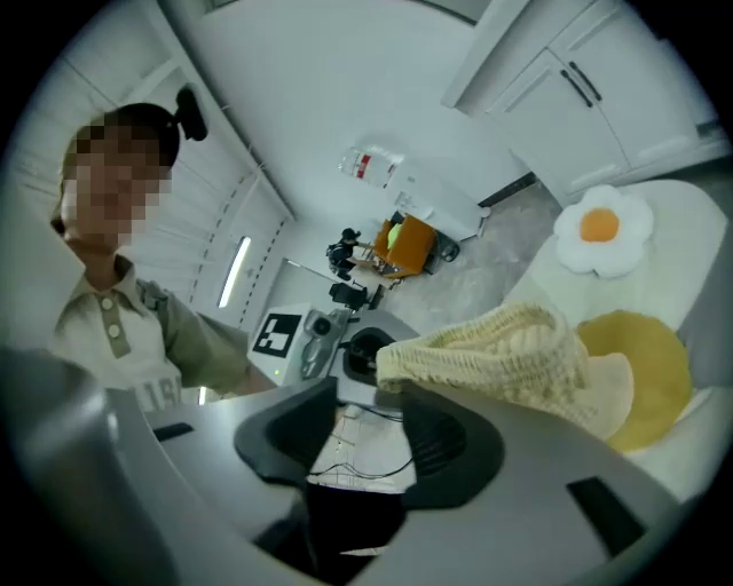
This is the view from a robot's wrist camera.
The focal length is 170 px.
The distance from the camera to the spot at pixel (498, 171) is 85.4 centimetres.
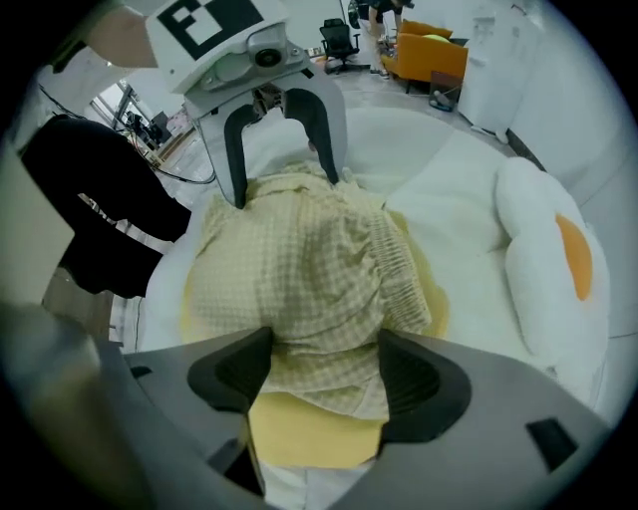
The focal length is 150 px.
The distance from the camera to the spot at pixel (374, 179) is 20.7 centimetres.
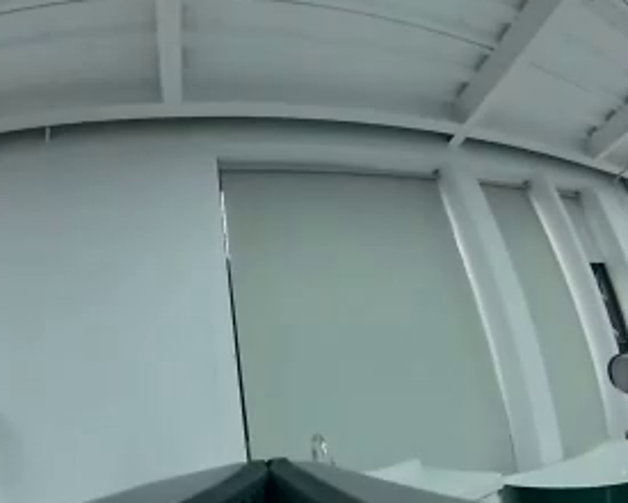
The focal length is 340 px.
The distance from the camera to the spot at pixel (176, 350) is 130.1 centimetres.
